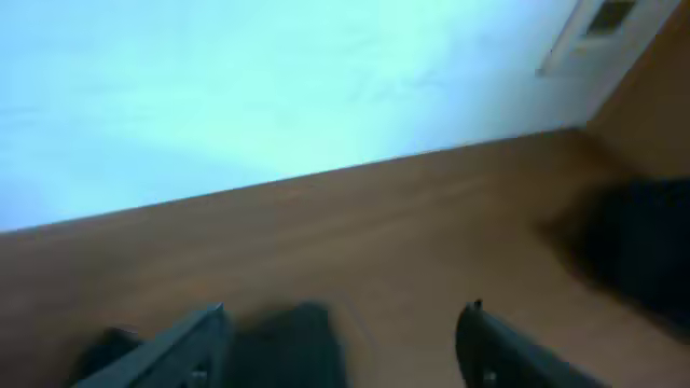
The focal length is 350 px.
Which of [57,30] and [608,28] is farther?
[608,28]

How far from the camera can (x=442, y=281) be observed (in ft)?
1.381

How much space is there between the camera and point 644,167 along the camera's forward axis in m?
0.658

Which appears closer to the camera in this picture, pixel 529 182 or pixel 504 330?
pixel 504 330

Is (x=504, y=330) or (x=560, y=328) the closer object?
(x=504, y=330)

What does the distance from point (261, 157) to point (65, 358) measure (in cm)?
28.4

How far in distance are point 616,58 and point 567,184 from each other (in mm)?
249

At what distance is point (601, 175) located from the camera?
629 millimetres

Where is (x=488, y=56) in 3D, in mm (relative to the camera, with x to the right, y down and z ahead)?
(210, -194, 496)

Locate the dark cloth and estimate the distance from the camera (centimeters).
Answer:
(288, 344), 34.5 centimeters

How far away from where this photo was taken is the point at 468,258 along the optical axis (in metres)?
0.452

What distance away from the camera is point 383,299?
39.5 centimetres

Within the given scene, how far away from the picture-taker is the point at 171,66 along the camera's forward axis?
33.5 centimetres

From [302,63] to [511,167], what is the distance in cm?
41.5

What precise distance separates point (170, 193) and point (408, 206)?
319 millimetres

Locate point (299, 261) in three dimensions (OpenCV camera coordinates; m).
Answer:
(-0.050, 0.081, 0.415)

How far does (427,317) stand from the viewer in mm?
386

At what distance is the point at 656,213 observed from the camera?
1.437 feet
